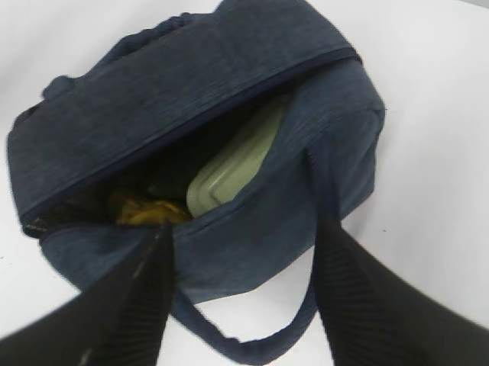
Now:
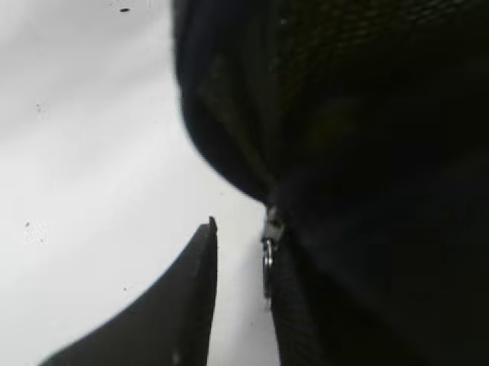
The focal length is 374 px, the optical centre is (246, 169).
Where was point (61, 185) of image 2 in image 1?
[16, 236]
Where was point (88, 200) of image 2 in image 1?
[31, 241]
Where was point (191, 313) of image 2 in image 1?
on the gripper
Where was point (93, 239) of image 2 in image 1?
[37, 260]
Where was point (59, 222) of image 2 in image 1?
[18, 255]
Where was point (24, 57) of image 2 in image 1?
out of view
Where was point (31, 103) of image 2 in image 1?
out of view
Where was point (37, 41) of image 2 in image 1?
out of view
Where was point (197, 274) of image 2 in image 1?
on the gripper
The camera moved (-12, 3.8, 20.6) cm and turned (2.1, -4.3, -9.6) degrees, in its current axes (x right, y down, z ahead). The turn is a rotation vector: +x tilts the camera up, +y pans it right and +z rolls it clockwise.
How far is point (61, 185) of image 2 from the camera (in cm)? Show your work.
Match in image 1: (16, 236)
Lens distortion: small
Corrected for the turn = (16, 236) rotated by (-2.1, 4.3, 9.6) degrees = (43, 211)
Parallax in y = 211 - 185 = 26 px
Pixels from centre = 211 - 169 = 42 px
Depth = (focal length × move down - pixels from centre × move ahead) / parallax = (374 × 3.8 - 42 × 20.6) / 26 = (1421.2 - 865.2) / 26 = 556 / 26 = 21.4 cm
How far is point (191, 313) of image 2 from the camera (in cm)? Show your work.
Match in image 1: it moves with the camera, so can't triangulate
Depth ≈ 7.1 cm
